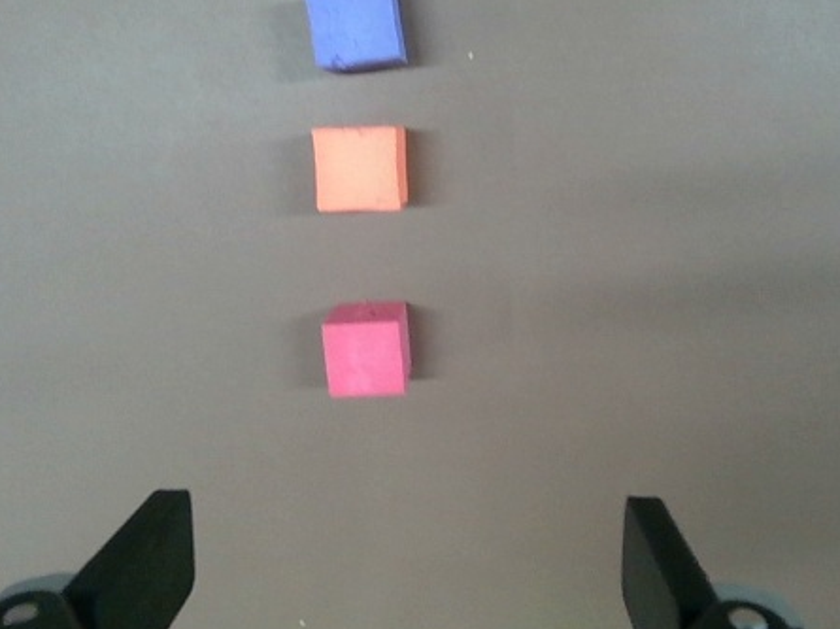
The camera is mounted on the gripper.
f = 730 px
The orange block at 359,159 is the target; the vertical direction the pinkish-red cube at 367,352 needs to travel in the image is up.
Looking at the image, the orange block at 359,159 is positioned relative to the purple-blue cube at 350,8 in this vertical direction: down.
